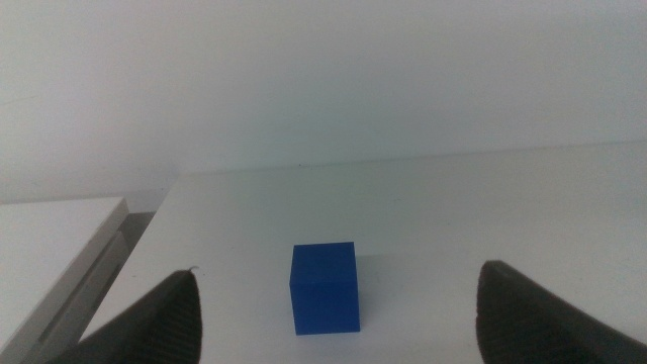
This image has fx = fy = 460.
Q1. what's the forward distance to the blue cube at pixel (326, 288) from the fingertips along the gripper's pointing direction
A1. 18.7 centimeters

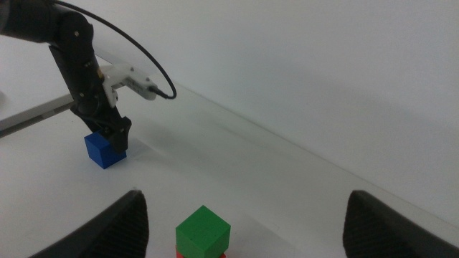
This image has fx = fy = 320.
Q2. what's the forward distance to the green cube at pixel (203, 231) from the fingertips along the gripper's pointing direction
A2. 23.3 centimeters

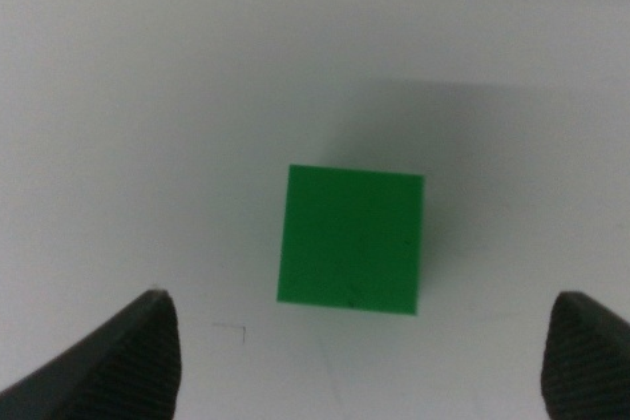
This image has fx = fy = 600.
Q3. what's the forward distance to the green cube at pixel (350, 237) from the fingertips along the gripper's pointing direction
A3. 9.2 centimeters

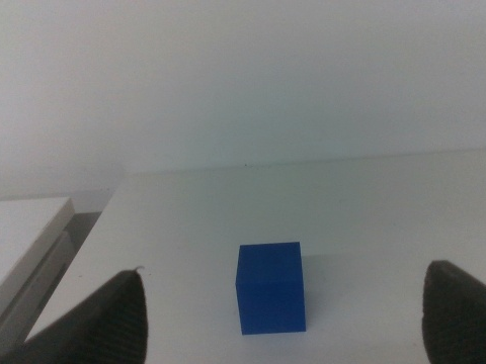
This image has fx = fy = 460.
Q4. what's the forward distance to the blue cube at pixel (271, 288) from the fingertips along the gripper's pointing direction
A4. 18.7 centimeters

